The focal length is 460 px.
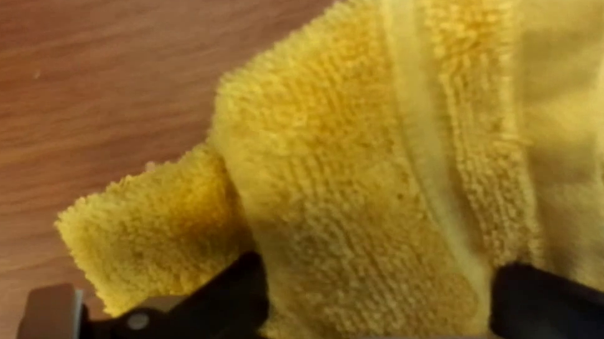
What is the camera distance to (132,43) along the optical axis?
0.15 m

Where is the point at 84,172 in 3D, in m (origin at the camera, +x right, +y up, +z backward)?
(-0.075, -0.001, -0.156)

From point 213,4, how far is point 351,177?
0.229 feet

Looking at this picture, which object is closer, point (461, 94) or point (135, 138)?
point (461, 94)

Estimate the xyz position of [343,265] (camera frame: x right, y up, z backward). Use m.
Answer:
(0.012, -0.027, -0.126)

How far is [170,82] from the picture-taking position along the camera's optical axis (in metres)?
0.15

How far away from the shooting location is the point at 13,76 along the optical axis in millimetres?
154

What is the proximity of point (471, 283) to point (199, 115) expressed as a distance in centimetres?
9.8

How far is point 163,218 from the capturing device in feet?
0.42

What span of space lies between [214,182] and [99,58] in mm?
61

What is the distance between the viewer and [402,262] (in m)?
0.13

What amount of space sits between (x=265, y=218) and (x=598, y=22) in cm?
9.7

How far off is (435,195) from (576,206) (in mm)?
38

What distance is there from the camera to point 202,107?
0.15 metres

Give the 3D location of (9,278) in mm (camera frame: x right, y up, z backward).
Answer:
(-109, -41, -166)

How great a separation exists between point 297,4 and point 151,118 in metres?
0.06

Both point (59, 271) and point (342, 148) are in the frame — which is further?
point (59, 271)

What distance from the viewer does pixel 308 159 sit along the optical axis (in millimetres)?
121

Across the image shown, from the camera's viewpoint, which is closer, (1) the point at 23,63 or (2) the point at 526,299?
(2) the point at 526,299

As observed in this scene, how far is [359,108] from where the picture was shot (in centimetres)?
12.2

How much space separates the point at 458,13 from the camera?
0.375ft
